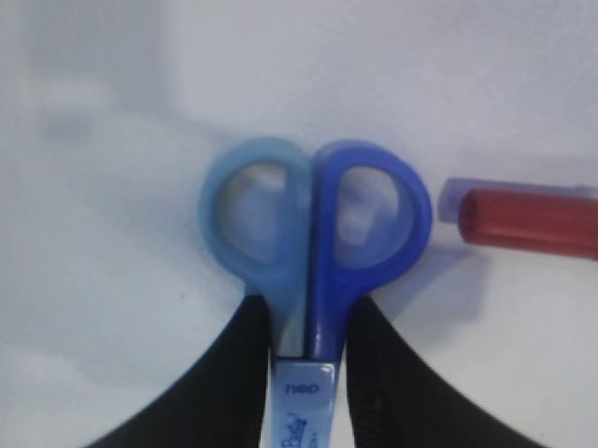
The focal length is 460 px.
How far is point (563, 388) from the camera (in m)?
0.128
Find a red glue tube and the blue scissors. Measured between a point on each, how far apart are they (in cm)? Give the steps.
Red glue tube: pixel (524, 221), depth ~ 9.6 cm
Blue scissors: pixel (291, 257), depth ~ 10.7 cm
Gap across the image ~ 4.9 cm
Depth gap = 10.7 - 9.6 = 1.1 cm
Distance = sqrt(gap across the image**2 + depth gap**2) = sqrt(4.9**2 + 1.1**2) = 5.0 cm
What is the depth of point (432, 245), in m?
0.111
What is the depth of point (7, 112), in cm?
10.0
